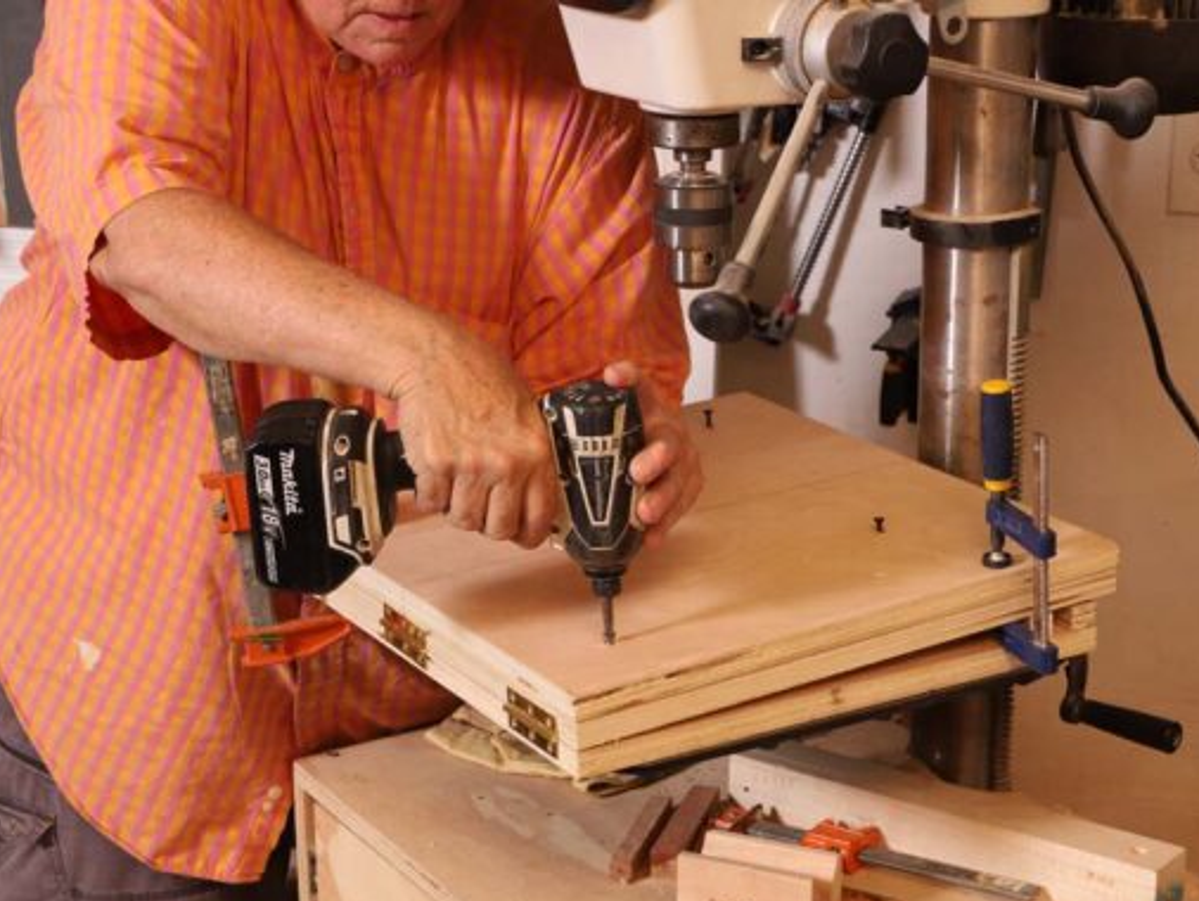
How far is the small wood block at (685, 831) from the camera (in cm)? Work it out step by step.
Edges: (711, 786), (660, 867)
Physical size ≈ 6.1 cm
Size in pixels = √((711 - 660)² + (867 - 786)²) = 96 px
Focal length ≈ 2070 px
Depth = focal length · physical size / size in pixels = 2070 · 6.1 / 96 = 131.5 cm
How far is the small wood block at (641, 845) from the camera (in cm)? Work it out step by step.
Edges: (657, 796), (623, 882)
Physical size ≈ 5.8 cm
Size in pixels = √((657 - 623)² + (882 - 796)²) = 92 px
Depth = focal length · physical size / size in pixels = 2070 · 5.8 / 92 = 130.5 cm
